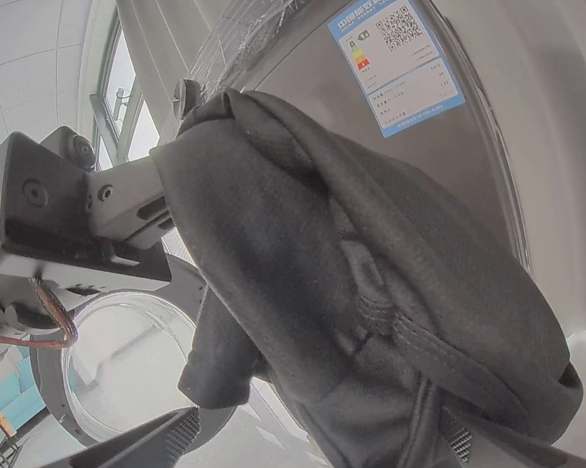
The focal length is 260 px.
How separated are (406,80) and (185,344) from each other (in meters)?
0.522

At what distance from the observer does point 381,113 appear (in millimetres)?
188

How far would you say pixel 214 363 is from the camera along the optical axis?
0.287 feet

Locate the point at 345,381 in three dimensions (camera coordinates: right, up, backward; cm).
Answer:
(1.6, -4.5, -6.9)

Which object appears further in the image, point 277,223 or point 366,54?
point 366,54

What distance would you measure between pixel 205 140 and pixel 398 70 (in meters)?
0.156

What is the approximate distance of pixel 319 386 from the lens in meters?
0.068

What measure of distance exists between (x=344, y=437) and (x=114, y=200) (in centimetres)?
12.4

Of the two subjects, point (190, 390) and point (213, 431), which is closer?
point (190, 390)

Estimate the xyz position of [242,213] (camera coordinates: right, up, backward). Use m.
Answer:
(-0.016, 0.007, -0.080)

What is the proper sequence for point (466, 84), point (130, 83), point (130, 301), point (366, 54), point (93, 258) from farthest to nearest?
point (130, 83)
point (130, 301)
point (366, 54)
point (466, 84)
point (93, 258)

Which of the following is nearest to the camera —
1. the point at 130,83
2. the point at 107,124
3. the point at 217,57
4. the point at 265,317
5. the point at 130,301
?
the point at 265,317

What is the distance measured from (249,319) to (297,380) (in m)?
0.024

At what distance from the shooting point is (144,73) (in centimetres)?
114.4

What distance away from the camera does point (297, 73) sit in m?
0.223

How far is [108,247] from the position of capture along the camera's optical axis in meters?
0.099

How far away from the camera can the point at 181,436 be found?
7.4cm

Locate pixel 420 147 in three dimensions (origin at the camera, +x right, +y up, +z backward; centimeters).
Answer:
(9.3, 6.8, -17.7)

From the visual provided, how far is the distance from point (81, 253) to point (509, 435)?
166mm

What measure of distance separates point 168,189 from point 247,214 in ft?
0.094

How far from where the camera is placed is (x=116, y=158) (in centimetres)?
252.4

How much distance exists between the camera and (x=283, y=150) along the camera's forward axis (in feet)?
0.273
